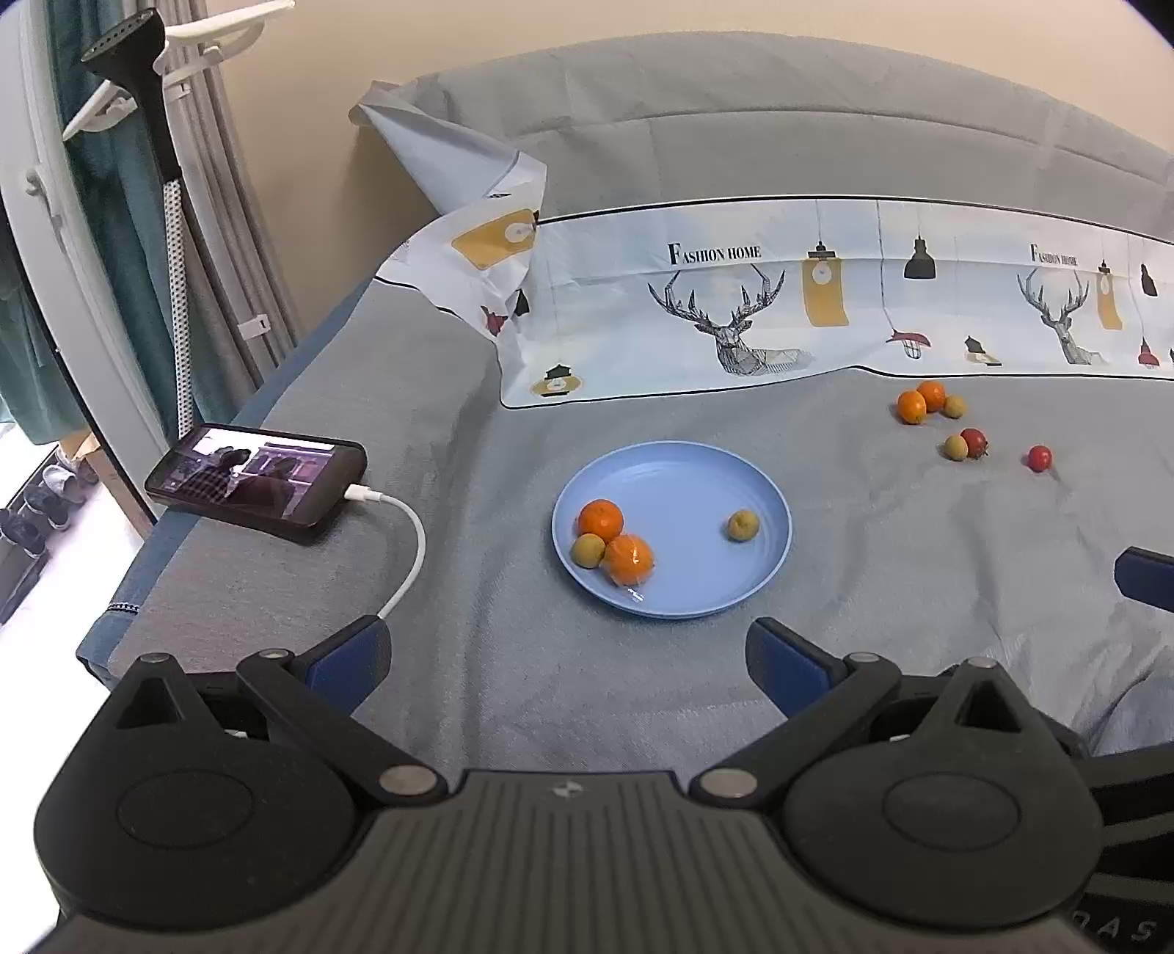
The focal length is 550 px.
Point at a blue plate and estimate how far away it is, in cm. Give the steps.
Position in the image: (742, 470)
Endpoints: (550, 530), (793, 530)
Apparent span = 793 - 550 = 243 px
True span ≈ 20.1 cm
Distance = focal length · true span / apparent span = 550 · 20.1 / 243 = 45.5 cm
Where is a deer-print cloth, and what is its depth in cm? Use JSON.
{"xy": [807, 309], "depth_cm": 69.8}
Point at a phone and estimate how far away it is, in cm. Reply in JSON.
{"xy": [257, 483], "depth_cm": 30.1}
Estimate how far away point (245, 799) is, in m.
0.049
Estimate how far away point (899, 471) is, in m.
0.484
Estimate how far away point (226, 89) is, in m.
0.654
